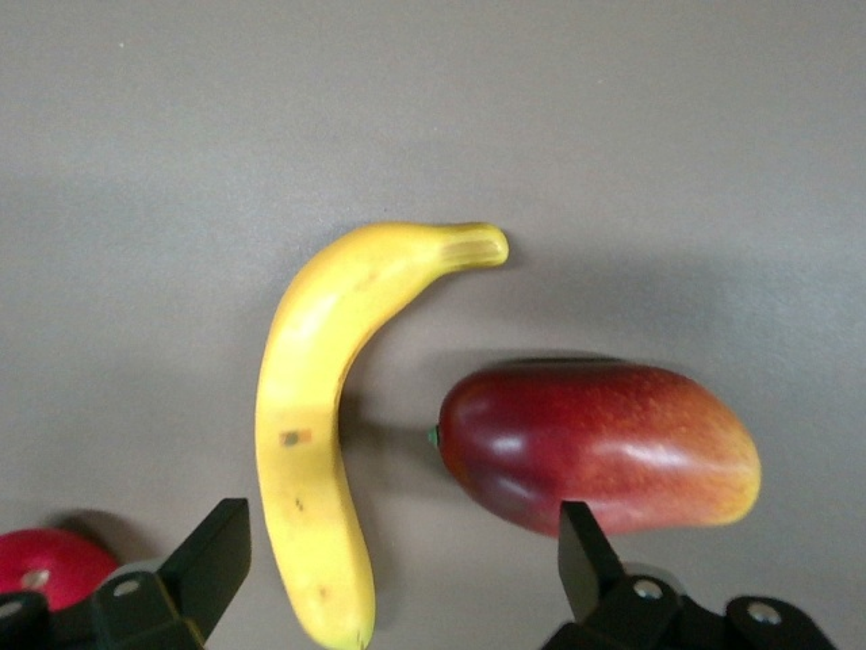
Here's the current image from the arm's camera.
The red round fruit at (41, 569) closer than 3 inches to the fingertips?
Nope
